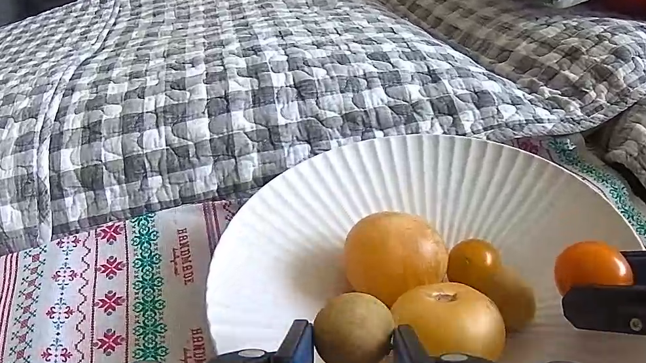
1.1 cm: is the small round brownish fruit wider than that? Answer: yes
Tell me the distance from the camera to the patterned cloth. Roughly is fine. Answer: 25 cm
The white plate seen at (432, 174) and the small round brownish fruit seen at (353, 341): distance? Roughly is fine. Answer: 17 cm
distance camera the small round brownish fruit
Roughly is fine. Answer: 14 cm
